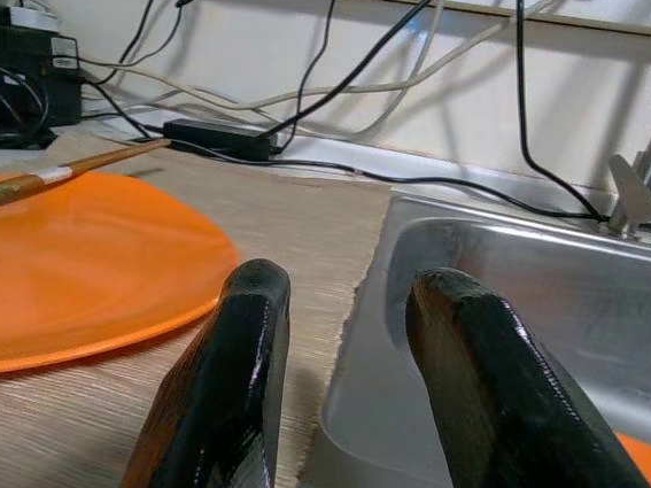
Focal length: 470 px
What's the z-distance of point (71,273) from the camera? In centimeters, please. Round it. 22 centimeters, roughly.
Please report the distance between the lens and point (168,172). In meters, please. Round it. Looks like 0.44 meters.
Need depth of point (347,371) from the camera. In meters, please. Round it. That's 0.19 meters.
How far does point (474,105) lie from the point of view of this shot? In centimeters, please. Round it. Its depth is about 55 centimeters.
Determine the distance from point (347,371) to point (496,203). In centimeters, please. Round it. They're about 42 centimeters apart.
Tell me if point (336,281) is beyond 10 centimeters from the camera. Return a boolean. True
